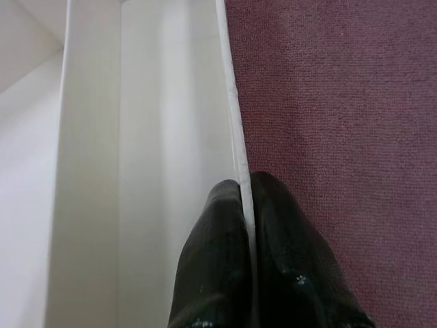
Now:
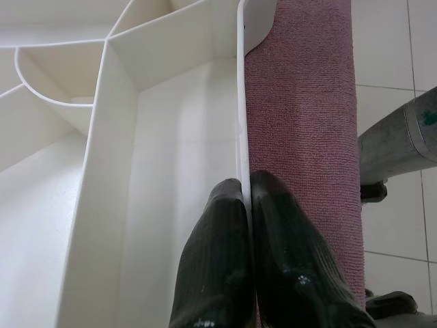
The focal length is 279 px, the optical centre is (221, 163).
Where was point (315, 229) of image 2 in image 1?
on the gripper
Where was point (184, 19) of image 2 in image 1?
out of view
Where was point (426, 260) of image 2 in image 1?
out of view
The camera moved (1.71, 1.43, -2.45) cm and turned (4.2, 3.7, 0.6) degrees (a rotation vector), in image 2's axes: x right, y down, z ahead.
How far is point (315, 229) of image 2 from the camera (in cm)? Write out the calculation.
Match in image 1: it moves with the camera, so can't triangulate
Estimated depth ≈ 6.7 cm
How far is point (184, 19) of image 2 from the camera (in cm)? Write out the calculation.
Match in image 1: out of view, so can't triangulate
Estimated depth ≈ 13.9 cm
